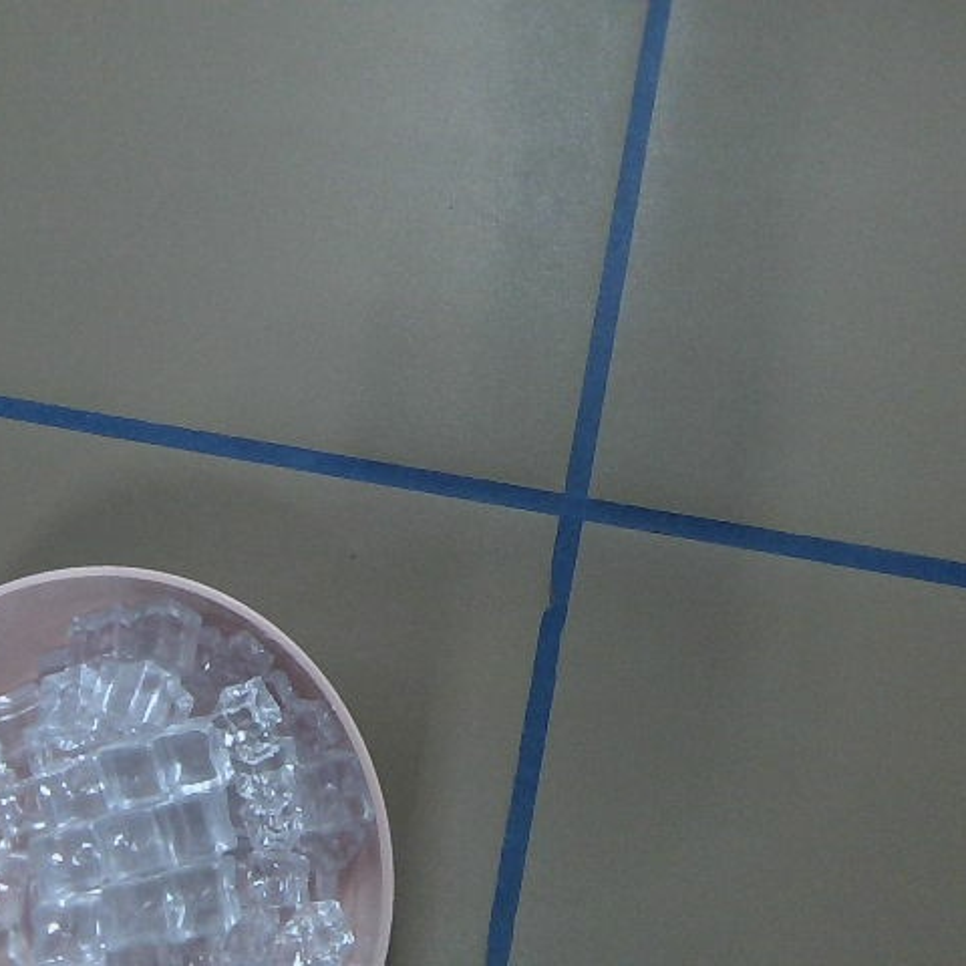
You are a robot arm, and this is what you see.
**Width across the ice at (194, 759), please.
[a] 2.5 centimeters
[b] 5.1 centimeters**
[a]

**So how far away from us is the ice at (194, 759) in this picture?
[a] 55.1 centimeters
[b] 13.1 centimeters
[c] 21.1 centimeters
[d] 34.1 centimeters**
[d]

